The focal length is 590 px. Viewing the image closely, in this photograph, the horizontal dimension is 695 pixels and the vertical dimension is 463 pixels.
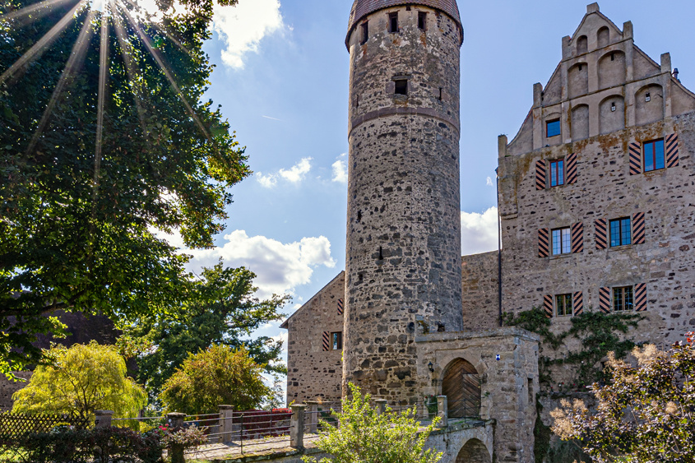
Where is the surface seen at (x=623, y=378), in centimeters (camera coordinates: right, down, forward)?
(338, 180, 714)

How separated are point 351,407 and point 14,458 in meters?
6.04

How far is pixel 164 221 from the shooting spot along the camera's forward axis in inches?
499

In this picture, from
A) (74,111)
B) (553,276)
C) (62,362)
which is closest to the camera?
(74,111)

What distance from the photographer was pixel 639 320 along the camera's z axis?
2030 centimetres

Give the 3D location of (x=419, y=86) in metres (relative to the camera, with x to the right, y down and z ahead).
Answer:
(2.58, -5.06, 20.76)

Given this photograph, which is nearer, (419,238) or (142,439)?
(142,439)

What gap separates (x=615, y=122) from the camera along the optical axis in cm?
2226

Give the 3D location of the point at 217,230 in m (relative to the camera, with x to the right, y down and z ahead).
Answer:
(-3.01, -0.01, 13.86)

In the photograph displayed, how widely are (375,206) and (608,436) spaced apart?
13.6 m

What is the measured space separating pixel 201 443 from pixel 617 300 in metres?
15.4

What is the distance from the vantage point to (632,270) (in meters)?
20.9

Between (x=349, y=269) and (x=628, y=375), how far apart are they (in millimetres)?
13996

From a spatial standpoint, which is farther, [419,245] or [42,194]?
[419,245]

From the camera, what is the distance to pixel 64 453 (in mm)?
10180

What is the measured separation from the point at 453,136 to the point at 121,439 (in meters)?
15.1

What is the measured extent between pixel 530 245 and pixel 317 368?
1013cm

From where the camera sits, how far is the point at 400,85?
69.2 feet

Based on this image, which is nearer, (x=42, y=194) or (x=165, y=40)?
(x=42, y=194)

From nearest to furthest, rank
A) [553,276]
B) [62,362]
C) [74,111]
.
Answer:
1. [74,111]
2. [62,362]
3. [553,276]

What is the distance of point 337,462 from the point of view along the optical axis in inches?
445

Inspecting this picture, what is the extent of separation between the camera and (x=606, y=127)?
22.4m

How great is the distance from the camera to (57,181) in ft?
34.2
